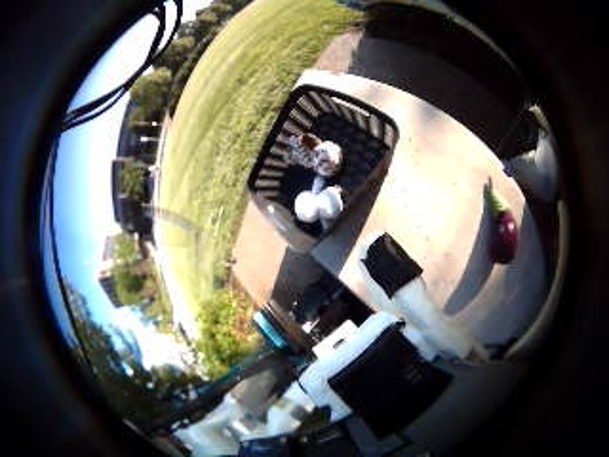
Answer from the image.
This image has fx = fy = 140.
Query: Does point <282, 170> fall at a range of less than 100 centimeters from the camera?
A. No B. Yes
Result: B
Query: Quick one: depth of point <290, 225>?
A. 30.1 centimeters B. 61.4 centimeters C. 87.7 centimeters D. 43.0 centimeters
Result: D
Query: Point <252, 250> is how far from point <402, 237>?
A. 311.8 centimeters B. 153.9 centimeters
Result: B
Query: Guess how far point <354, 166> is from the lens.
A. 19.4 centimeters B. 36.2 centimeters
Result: B
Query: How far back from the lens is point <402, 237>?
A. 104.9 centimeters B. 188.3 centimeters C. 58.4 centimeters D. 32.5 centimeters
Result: D
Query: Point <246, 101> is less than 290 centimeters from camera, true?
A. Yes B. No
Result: A
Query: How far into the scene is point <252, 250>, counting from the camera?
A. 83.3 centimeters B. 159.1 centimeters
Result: B
